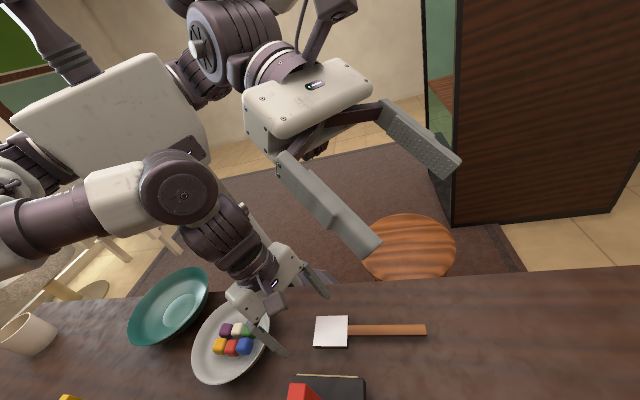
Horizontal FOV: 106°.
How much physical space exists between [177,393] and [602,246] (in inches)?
82.03

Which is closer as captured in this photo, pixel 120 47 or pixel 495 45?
pixel 495 45

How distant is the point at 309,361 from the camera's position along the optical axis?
0.48m

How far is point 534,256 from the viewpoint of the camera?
1.44 metres

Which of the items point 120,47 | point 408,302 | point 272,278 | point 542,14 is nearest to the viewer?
point 272,278

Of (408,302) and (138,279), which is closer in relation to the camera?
(408,302)

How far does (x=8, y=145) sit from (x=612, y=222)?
2532 millimetres

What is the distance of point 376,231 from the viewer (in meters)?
1.15

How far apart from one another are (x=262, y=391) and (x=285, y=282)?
0.27 meters

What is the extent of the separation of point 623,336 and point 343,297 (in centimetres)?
45.7

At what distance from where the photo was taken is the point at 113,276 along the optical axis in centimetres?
255.2

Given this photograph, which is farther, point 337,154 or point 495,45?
point 337,154

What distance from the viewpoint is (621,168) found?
1.32 meters

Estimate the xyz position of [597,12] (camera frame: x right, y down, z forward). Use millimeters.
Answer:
(1074, -726, 945)

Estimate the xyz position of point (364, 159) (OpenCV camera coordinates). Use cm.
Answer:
(51.3, -46.7, 281.6)

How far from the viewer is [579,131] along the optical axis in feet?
4.03

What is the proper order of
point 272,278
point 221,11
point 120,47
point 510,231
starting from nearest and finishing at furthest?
point 221,11, point 272,278, point 510,231, point 120,47

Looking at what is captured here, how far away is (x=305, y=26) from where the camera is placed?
3.47 metres

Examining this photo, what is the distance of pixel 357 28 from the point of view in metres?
3.42

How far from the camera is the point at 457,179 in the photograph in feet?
4.86

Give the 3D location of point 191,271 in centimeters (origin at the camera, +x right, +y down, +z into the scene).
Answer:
(-38.7, 21.5, 73.5)

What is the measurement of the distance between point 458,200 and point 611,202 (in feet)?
2.81

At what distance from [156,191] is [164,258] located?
2732 millimetres
